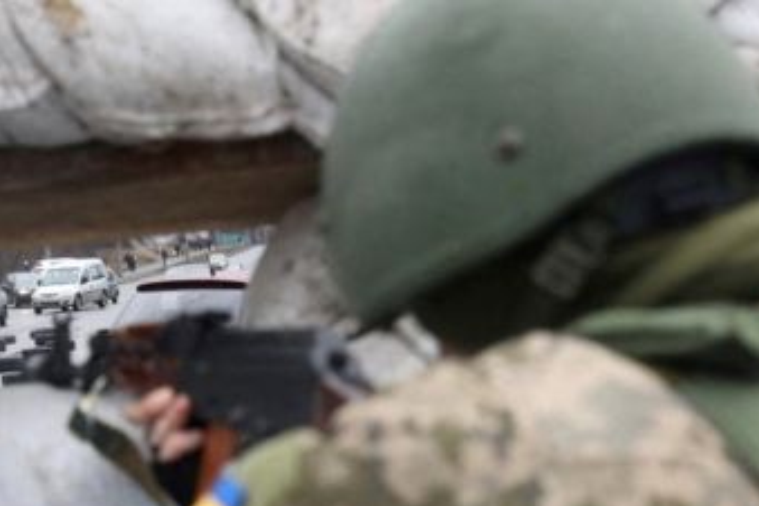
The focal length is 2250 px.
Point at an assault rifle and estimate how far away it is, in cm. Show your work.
Location: (220, 377)
Opposite edges: (45, 357), (370, 390)
Span in the image = sqrt((370 - 45)^2 + (390 - 357)^2) = 327 px
Real span: about 35.8 cm
Depth = focal length * real span / span in the image = 2250 * 35.8 / 327 = 246.3 cm
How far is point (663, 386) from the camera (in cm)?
183.9
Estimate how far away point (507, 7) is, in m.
2.016
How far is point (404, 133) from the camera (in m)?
2.023
